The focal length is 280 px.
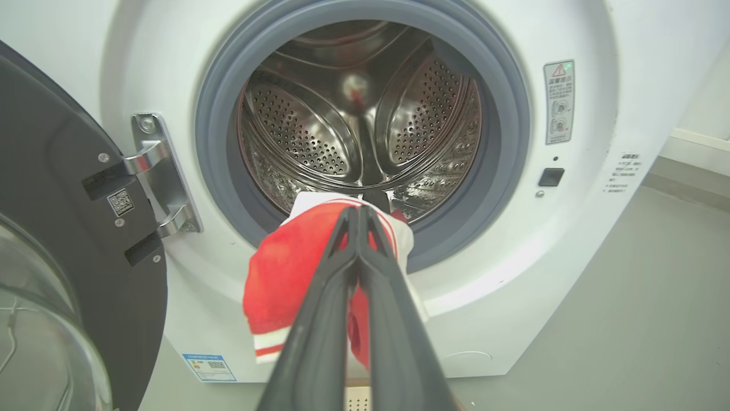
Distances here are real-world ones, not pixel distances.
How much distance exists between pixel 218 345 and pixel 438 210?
0.41 meters

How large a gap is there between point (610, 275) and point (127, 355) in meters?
1.10

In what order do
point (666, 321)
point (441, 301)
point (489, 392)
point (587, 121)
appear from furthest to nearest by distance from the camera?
point (666, 321) → point (489, 392) → point (441, 301) → point (587, 121)

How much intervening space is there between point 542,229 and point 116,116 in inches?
18.46

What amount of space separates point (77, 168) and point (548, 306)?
22.45 inches

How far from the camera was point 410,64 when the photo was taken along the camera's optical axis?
60.0cm

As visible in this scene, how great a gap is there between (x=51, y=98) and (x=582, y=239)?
20.41 inches

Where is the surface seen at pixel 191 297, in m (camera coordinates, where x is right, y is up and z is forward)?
(-0.233, -0.134, 0.377)

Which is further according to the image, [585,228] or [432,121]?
[432,121]

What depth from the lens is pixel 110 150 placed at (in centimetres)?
22.1

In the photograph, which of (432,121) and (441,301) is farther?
(432,121)

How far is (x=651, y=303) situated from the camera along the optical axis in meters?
0.72

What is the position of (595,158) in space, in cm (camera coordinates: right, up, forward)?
(23.8, 4.1, 28.2)

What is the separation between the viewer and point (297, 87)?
0.61 m

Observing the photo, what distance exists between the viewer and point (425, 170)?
0.70 meters

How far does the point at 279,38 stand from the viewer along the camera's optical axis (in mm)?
224

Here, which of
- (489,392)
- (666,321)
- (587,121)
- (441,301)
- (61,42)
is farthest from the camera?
(666,321)

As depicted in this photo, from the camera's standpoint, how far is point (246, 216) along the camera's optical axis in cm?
32.8

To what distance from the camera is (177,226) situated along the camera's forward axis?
0.981 ft

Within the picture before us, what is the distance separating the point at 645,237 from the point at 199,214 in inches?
52.33

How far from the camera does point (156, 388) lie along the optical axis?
0.52m

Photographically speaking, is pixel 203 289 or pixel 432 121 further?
pixel 432 121

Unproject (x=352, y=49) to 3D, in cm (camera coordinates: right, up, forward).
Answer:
(-2.2, 30.2, 56.6)
